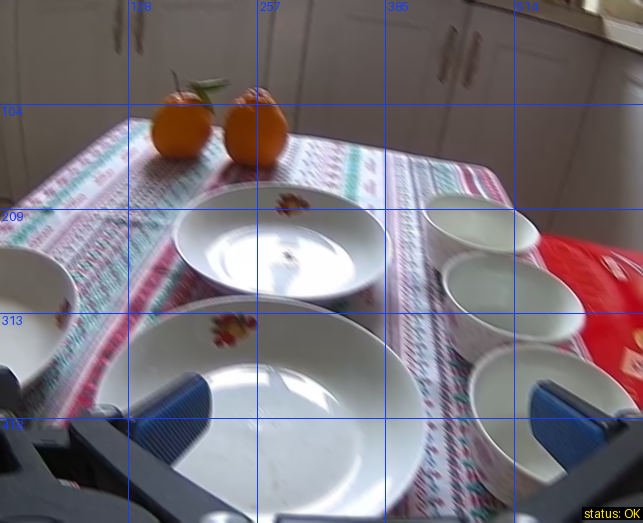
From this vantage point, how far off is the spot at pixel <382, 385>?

28.9 cm

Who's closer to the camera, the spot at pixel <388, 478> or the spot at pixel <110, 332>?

the spot at pixel <388, 478>

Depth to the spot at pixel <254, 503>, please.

23.0 cm

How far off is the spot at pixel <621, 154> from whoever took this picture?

97.5 cm

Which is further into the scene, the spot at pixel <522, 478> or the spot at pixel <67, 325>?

the spot at pixel <67, 325>

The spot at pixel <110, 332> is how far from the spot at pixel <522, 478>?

28.0 cm

